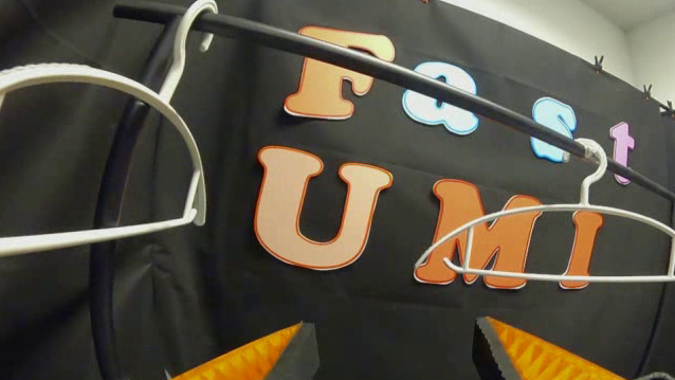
(1) Report the depth value at pixel 517,42. In inches, please. Number only.
Solution: 36.5
(2) Quick one: depth of pixel 522,174? In inches, please. Number only.
Solution: 35.3
(3) distance camera pixel 352,219
In inches, please. Number only.
Solution: 33.8
(4) what depth is pixel 341,180 at
In inches, please. Number only.
Solution: 34.2
(5) How far from the camera would you say pixel 364,21 is? In inches, please. Number only.
Solution: 36.2
(6) Say the depth of pixel 458,375. In inches, please. Number only.
Solution: 32.7
